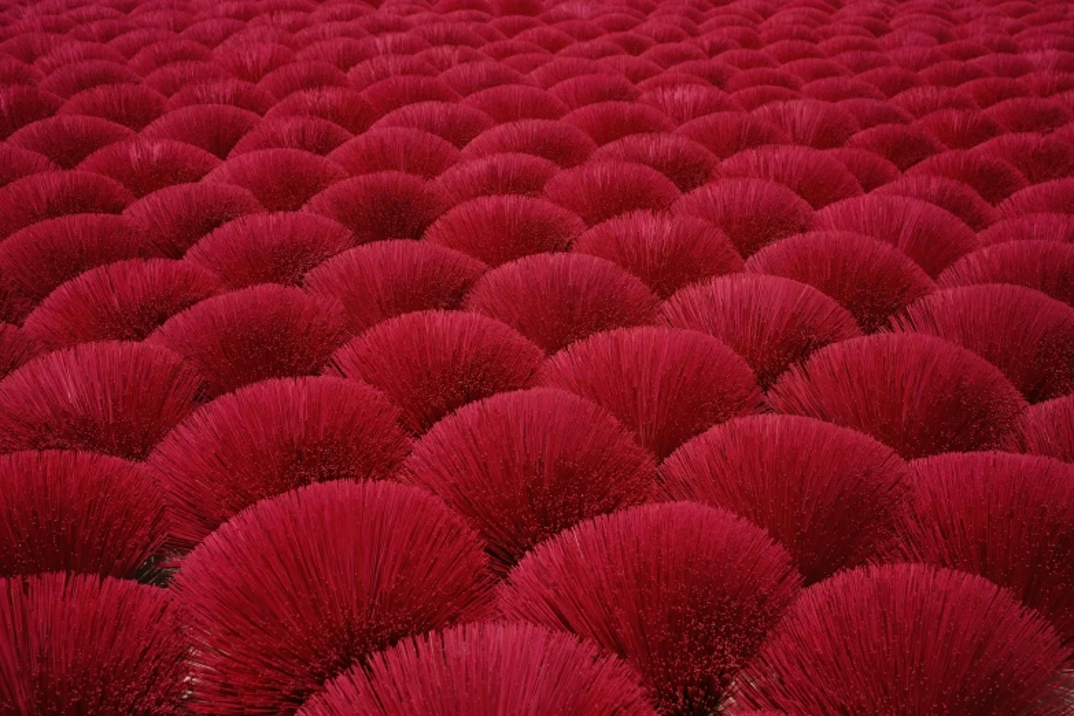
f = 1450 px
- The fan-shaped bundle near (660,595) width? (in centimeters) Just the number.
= 58.9
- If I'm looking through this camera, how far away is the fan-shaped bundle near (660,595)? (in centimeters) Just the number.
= 305.5
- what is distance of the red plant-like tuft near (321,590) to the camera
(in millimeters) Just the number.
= 3029
